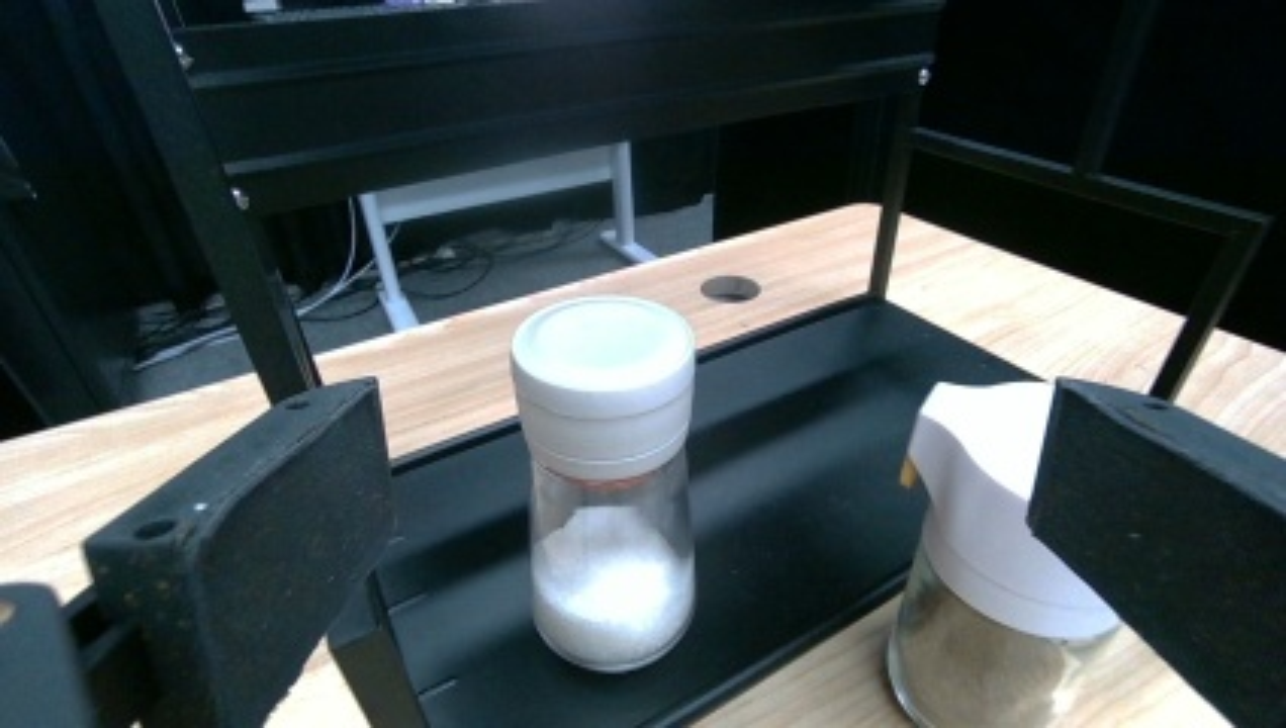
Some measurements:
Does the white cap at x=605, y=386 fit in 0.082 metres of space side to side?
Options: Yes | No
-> Yes
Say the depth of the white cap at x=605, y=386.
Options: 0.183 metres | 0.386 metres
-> 0.183 metres
